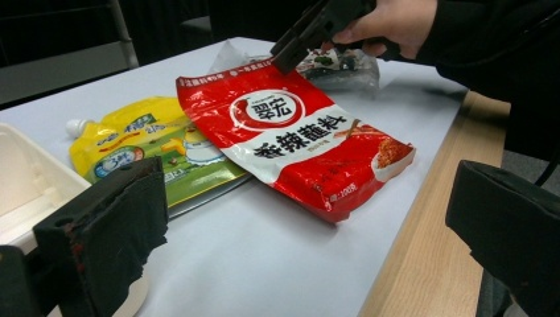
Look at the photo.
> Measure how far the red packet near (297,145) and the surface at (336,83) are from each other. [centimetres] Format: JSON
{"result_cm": 15.4}
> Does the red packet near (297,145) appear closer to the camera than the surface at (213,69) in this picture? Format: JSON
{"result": true}
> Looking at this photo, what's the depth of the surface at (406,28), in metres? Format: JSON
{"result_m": 0.301}
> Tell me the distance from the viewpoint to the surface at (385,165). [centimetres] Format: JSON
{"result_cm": 22.8}
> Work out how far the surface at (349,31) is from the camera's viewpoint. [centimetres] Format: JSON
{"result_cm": 30.7}
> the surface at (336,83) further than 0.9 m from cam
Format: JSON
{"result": false}
